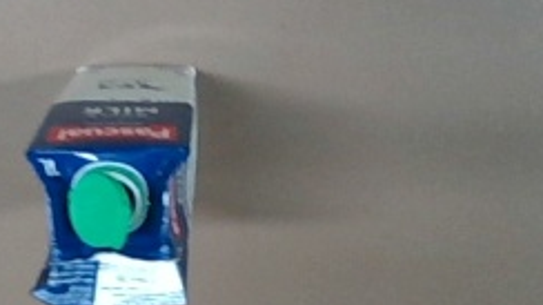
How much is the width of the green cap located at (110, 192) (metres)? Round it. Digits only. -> 0.03
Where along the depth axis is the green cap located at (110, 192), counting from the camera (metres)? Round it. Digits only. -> 0.36
